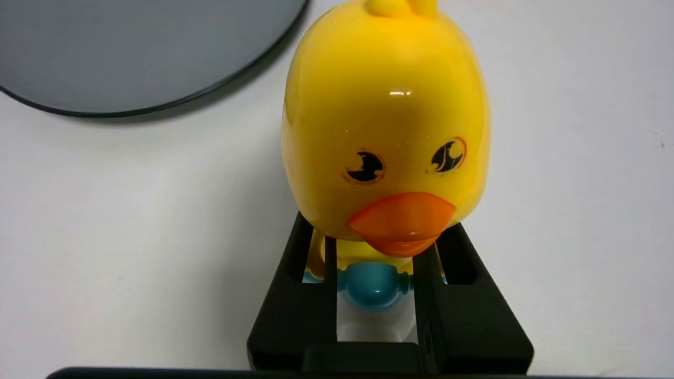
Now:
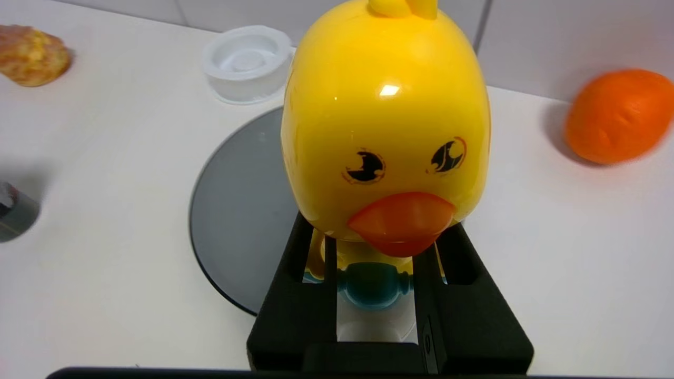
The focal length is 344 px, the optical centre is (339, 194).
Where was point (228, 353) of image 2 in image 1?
[65, 175]
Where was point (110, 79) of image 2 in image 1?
out of view
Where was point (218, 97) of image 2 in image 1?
out of view
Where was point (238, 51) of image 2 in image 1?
out of view
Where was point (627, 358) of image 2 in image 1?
[503, 77]
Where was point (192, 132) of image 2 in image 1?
out of view
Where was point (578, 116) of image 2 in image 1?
out of view
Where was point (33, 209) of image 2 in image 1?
out of view
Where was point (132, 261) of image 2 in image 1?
out of view
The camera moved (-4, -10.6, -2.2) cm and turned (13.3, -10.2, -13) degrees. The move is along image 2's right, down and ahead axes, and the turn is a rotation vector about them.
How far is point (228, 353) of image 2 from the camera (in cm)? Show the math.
Match in image 1: (65, 175)
Lens distortion: small
With the camera's turn undone = (65, 175) rotated by (-13.3, 10.2, 13) degrees = (155, 204)
Parallax in y = 204 - 353 = -149 px
Pixels from centre = 204 - 194 = 10 px
Depth = (focal length * move down - pixels from centre * move ahead) / parallax = (344 * (-10.6) - 10 * (-2.2)) / (-149) = (-3646.4 - (-22)) / (-149) = -3624.4 / (-149) = 24.3 cm
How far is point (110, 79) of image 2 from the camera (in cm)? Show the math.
Match in image 1: out of view, so can't triangulate
Depth by eye ~ 47.0 cm
